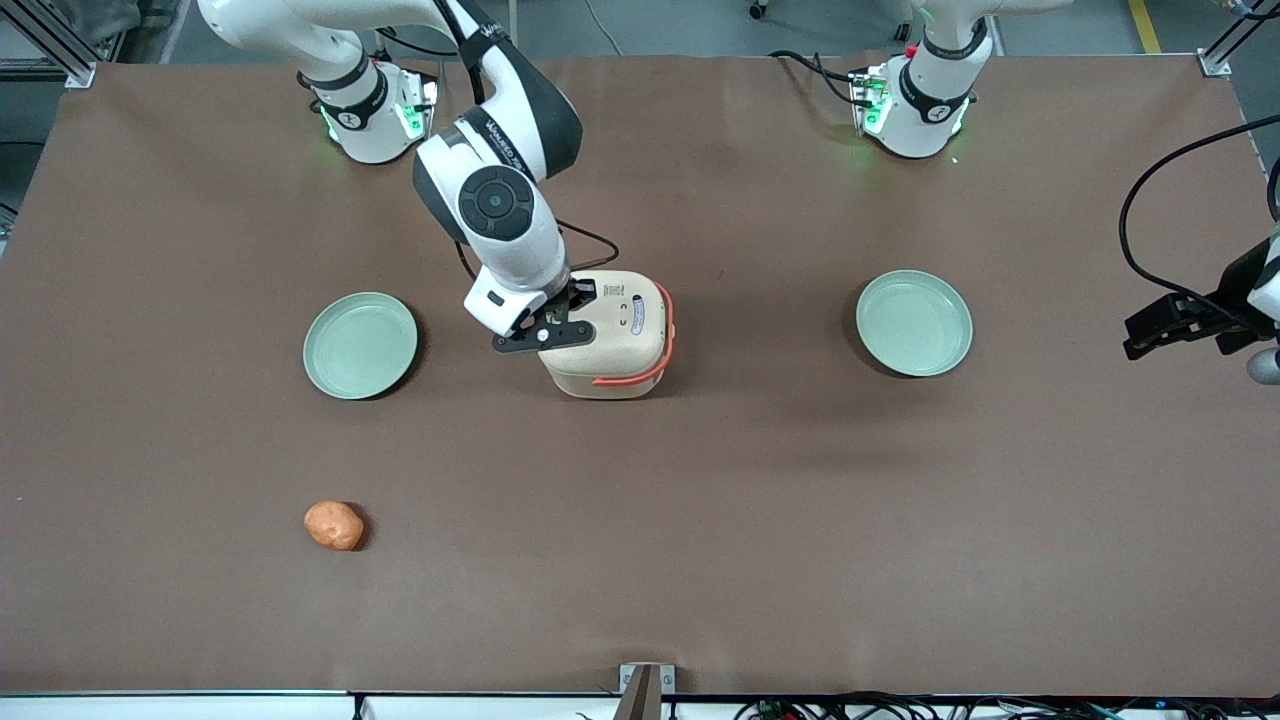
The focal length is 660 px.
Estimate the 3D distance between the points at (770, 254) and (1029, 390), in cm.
49.3
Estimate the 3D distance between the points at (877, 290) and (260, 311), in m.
1.105
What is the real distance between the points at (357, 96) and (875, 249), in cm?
96.2
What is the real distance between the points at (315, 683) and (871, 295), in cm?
108.5
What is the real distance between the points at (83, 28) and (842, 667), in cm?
300.3
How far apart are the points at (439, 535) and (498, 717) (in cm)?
28.0
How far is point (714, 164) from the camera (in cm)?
128.1
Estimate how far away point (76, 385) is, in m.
1.143
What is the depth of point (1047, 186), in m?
1.252
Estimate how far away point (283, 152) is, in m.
1.313
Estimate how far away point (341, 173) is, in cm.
129.4
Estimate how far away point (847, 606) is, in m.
0.994
